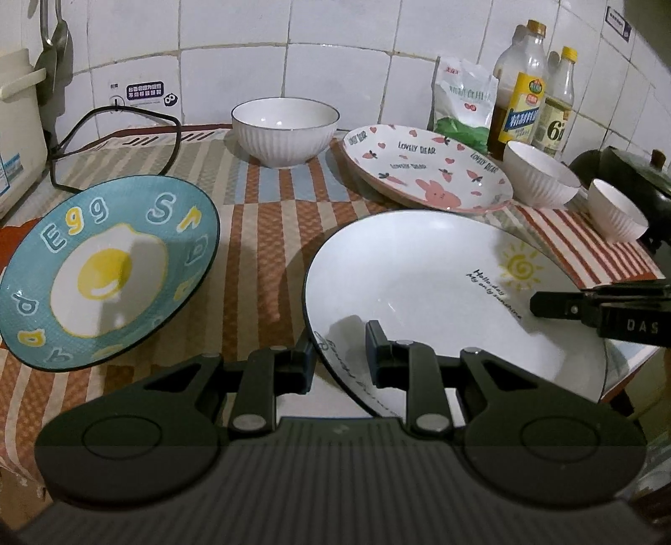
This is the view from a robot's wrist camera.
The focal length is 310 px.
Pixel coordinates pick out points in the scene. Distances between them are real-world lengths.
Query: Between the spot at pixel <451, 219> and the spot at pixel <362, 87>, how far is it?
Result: 289 mm.
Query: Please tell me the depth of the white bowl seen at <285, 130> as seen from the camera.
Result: 273 mm.
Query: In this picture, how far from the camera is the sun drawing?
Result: 215 mm.
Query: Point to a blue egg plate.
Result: <105, 268>
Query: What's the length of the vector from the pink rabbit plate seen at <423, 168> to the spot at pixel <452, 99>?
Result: 162 mm.
